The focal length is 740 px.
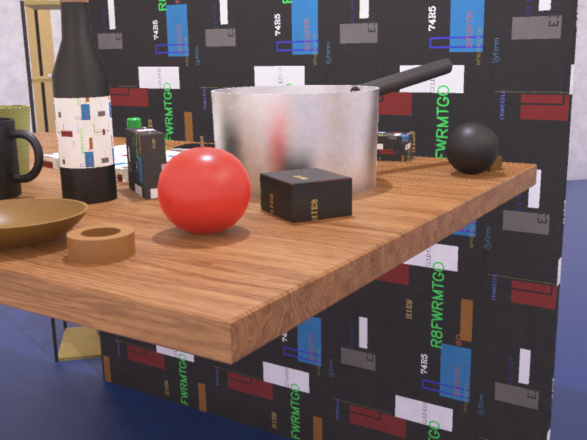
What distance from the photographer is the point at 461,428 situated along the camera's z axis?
4.292 feet

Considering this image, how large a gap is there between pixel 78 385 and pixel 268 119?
48.35 inches

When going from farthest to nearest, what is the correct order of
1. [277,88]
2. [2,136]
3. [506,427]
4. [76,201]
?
[506,427], [277,88], [2,136], [76,201]

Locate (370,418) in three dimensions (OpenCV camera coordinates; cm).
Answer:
(14.7, 38.0, 141.1)

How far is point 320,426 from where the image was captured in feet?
4.857

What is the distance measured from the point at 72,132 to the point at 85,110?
28 mm

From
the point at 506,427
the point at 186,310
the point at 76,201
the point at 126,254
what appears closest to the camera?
the point at 186,310

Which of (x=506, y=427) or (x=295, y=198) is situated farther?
(x=506, y=427)

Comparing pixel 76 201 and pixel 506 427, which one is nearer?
pixel 76 201

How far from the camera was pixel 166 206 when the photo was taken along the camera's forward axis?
2.098 ft

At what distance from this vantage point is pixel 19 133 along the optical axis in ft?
2.739

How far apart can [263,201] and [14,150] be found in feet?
1.025

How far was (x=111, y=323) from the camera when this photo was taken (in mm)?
509

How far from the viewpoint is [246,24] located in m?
1.383

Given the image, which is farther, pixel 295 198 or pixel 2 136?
pixel 2 136

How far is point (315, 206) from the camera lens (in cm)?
70.6

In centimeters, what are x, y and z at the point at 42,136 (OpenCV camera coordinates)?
(-50.4, -16.7, 148.0)

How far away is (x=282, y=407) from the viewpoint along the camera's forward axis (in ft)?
5.002

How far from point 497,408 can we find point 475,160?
1.782ft

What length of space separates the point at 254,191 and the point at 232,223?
0.565 feet

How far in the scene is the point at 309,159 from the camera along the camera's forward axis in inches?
31.55

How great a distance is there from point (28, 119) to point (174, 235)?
403mm

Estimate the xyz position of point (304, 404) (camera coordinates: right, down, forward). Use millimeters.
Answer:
(22, 374, 1491)
